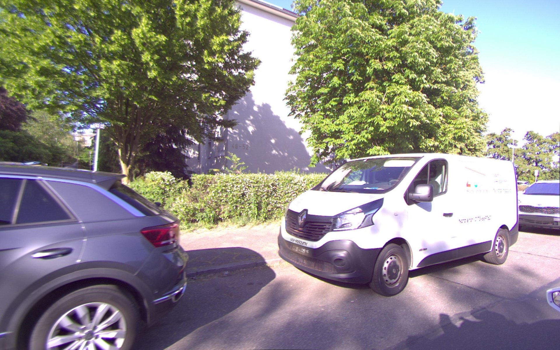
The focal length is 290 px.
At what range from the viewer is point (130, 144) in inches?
416

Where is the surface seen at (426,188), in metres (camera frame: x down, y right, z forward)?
(0.15, 1.91, 3.79)

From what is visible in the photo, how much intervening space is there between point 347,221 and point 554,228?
9.85 metres

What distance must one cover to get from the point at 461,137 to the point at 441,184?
8.50 m

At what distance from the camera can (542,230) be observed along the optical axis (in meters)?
8.80

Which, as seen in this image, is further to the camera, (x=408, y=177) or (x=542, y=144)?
(x=542, y=144)

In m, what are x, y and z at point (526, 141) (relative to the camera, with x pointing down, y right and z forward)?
(-5.33, 38.12, 44.87)

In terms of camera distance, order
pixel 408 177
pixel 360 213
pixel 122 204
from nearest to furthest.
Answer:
pixel 122 204
pixel 360 213
pixel 408 177

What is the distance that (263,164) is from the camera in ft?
64.3

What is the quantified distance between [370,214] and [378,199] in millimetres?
203

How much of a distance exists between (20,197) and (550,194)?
39.2ft

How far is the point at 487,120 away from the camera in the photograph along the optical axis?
84.1 feet

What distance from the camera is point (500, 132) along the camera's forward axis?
147ft

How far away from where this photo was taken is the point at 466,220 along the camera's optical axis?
4.75 metres

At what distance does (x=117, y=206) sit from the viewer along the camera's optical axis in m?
2.28

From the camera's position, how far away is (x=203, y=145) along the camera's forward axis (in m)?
22.4

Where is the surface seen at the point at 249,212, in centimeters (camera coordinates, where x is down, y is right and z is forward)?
(96, -94, 815)

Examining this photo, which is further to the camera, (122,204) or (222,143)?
(222,143)

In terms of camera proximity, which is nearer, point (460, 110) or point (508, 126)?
point (460, 110)

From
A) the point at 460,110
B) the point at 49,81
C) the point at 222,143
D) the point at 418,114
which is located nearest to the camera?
the point at 49,81

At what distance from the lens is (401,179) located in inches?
154

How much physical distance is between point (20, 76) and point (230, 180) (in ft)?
19.1

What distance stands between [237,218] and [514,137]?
52.1 metres
